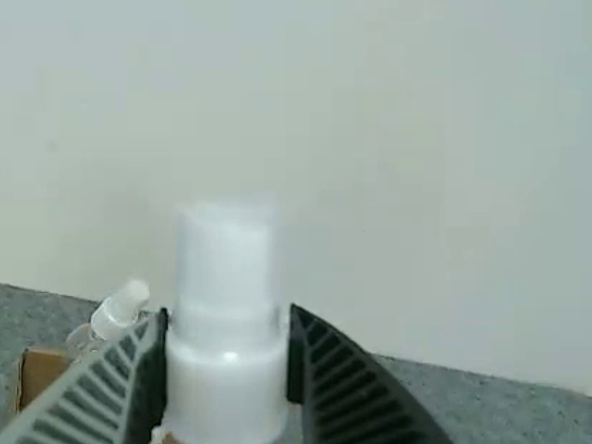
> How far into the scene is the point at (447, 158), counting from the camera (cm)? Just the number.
62.4
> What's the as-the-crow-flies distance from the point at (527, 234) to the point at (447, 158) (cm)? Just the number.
13.7
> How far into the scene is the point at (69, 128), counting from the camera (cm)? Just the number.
54.7
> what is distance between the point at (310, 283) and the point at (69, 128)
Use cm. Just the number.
28.7
